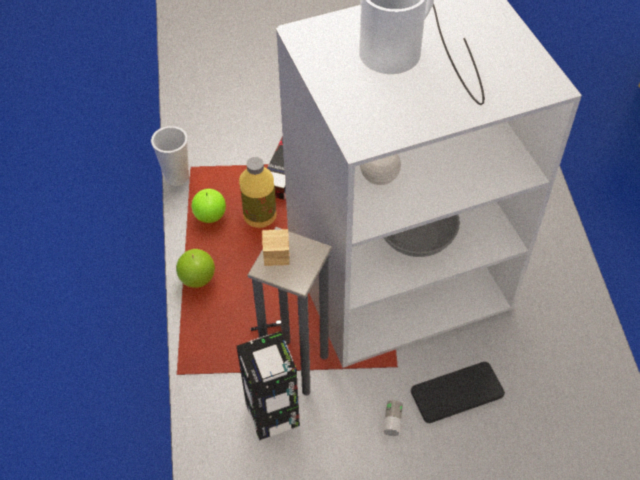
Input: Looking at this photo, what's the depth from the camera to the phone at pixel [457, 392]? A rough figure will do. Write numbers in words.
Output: five feet
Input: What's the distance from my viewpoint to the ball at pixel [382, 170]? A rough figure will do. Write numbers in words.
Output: four feet
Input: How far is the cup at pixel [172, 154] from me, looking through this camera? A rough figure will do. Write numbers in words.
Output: five feet
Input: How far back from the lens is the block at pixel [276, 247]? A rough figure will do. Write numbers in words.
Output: four feet
